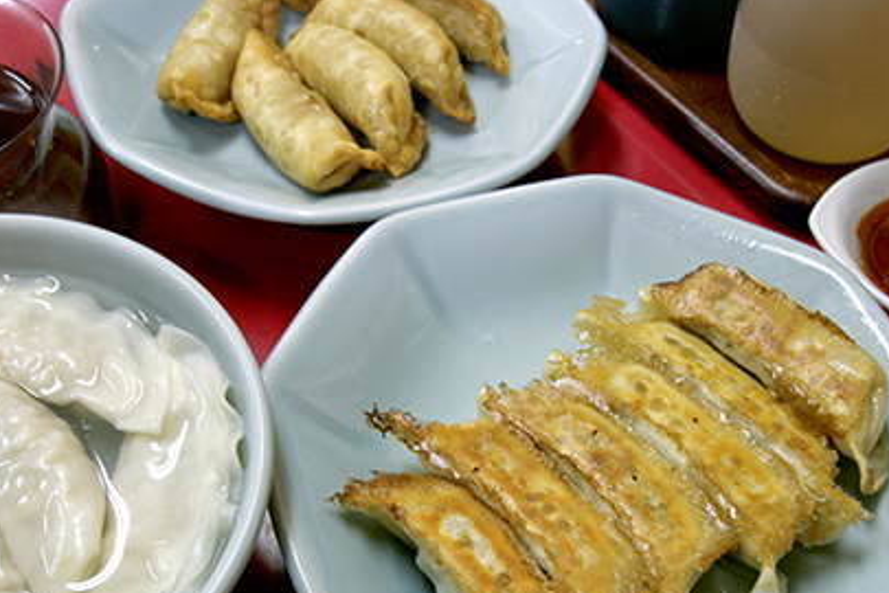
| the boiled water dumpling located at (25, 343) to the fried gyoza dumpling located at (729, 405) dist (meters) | 0.187 |
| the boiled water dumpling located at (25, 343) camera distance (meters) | 0.278 |
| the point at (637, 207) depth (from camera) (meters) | 0.346 |
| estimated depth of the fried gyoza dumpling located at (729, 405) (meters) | 0.287 |
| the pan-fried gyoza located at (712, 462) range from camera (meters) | 0.275 |
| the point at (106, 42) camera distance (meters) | 0.427 |
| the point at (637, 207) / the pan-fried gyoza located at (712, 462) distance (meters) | 0.101 |
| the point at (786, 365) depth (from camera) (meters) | 0.292 |
